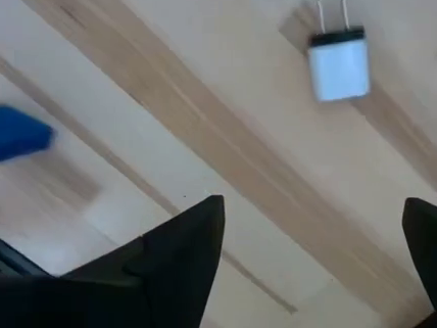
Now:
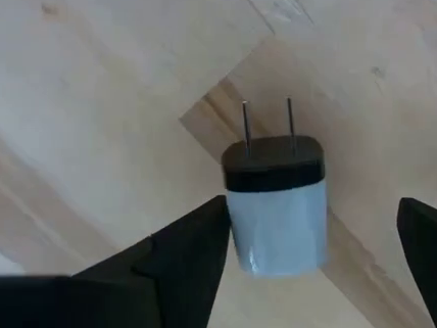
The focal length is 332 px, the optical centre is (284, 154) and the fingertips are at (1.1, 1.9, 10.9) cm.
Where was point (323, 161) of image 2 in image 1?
[365, 33]
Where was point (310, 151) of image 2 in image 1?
[357, 26]
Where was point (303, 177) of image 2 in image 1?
[354, 36]
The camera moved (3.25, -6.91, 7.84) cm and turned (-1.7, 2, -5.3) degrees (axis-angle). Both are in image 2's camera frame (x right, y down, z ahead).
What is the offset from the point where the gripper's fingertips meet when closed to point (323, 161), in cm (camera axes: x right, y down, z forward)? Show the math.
Match in image 1: (365, 33)
Lens distortion: small
With the camera's turn undone = (365, 33) rotated by (1.7, -2, 5.3) degrees = (365, 30)
Disparity in y = 30 - 161 = -131 px
Pixels from centre = 30 - 154 = -124 px
Depth = (focal length * move down - pixels from centre * move ahead) / disparity = (332 * (-6.91) - (-124) * 7.84) / (-131) = (-2294.12 - (-972.16)) / (-131) = -1321.96 / (-131) = 10.1 cm
Right of the camera = (x - centre x) * depth / focal length = (323 - 284) * 10.1 / 332 = 1.2 cm
Down from the camera = (y - centre y) * depth / focal length = (161 - 154) * 10.1 / 332 = 0.2 cm
From the fingertips = (right, down, depth) - fingertips = (1.2, 0.2, 10.1) - (1.1, 1.9, 10.9) = (0.1, -1.7, -0.8) cm
Between the fingers? no
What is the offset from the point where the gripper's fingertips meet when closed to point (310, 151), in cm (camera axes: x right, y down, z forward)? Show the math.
Match in image 1: (357, 26)
Lens distortion: small
With the camera's turn undone = (357, 26) rotated by (1.7, -2, 5.3) degrees = (358, 22)
Disparity in y = 22 - 151 = -129 px
Pixels from centre = 22 - 154 = -132 px
Depth = (focal length * move down - pixels from centre * move ahead) / disparity = (332 * (-6.91) - (-132) * 7.84) / (-129) = (-2294.12 - (-1034.88)) / (-129) = -1259.24 / (-129) = 9.8 cm
Right of the camera = (x - centre x) * depth / focal length = (310 - 284) * 9.8 / 332 = 0.8 cm
Down from the camera = (y - centre y) * depth / focal length = (151 - 154) * 9.8 / 332 = -0.1 cm
From the fingertips = (right, down, depth) - fingertips = (0.8, -0.1, 9.8) - (1.1, 1.9, 10.9) = (-0.3, -2.0, -1.1) cm
Between the fingers? no
